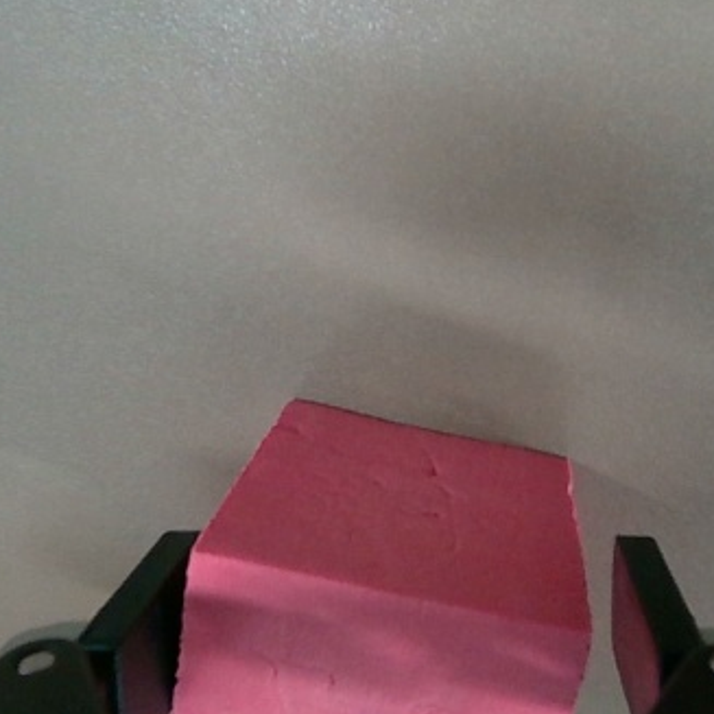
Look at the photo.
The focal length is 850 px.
Measure the gap from the fingertips to the pink block.
Approximately 4.0 cm.
